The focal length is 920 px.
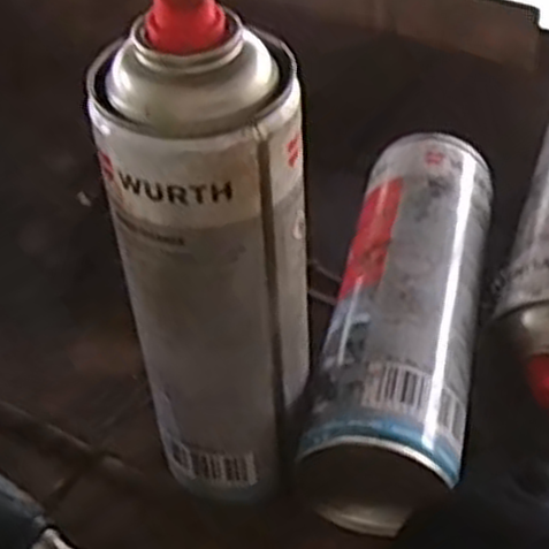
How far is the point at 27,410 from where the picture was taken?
43.9 centimetres

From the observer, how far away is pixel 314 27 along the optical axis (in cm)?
63.1

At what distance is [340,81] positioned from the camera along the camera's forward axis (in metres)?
0.626

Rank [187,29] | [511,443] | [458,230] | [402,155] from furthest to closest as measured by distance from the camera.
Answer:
[402,155]
[458,230]
[511,443]
[187,29]

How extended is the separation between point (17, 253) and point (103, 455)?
0.150 metres

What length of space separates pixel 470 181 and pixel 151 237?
20.9 centimetres

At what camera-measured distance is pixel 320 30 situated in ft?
2.068

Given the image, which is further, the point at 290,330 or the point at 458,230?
the point at 458,230

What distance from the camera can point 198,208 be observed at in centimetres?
28.1

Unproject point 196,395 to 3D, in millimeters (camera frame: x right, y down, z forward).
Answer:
(-29, 46, 346)

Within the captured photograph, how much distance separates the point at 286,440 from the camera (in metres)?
0.377

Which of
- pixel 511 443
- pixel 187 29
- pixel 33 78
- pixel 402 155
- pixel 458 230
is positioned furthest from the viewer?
pixel 33 78

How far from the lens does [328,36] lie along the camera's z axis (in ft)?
2.063

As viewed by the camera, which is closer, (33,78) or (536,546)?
(536,546)

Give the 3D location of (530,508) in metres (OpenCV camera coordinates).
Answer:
(0.100, 0.091, 0.352)

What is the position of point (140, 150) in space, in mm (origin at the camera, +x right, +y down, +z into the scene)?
(-38, -36, 268)

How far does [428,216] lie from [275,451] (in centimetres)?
13.1

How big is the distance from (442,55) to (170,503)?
1.178 ft

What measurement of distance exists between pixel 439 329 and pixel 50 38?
1.366 ft

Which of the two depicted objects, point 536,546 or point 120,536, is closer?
point 536,546

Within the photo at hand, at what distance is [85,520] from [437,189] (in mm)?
218

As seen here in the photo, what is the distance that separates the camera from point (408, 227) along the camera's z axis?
0.418m

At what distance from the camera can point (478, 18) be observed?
0.595m
